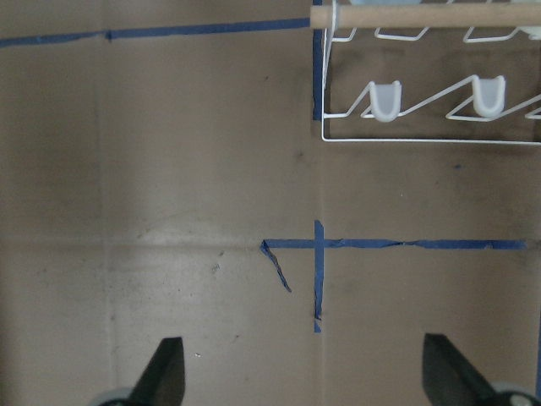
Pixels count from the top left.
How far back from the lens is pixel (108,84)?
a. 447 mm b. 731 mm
a
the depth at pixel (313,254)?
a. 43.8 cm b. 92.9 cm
a
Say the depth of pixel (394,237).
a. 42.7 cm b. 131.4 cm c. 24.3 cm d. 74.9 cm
a
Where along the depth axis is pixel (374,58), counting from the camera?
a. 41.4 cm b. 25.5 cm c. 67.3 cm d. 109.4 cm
a
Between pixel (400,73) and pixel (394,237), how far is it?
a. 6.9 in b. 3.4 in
a
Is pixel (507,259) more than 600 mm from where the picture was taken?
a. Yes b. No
b
